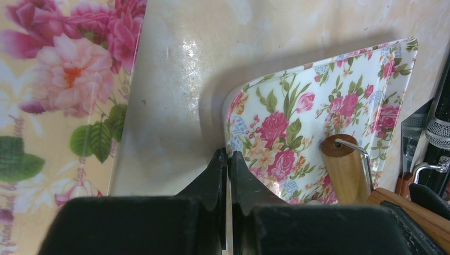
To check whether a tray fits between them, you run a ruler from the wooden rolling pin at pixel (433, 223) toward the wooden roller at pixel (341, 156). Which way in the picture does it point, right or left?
left
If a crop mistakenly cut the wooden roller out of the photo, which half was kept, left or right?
left
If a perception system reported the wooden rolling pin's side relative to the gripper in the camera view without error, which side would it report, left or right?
right
